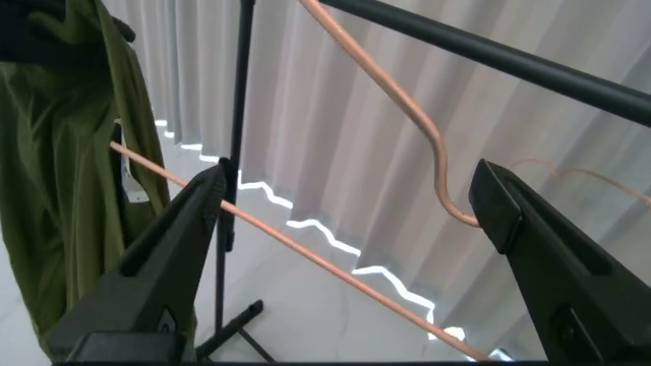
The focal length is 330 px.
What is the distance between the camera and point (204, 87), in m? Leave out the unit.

1.73

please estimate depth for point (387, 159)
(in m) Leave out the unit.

1.29

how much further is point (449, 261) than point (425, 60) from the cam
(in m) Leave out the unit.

0.22

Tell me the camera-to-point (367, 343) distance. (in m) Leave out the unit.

1.25

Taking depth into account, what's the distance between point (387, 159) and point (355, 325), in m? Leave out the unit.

0.67

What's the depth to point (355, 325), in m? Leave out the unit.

1.29

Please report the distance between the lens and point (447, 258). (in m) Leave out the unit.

1.28

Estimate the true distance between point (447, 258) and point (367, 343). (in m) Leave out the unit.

0.44

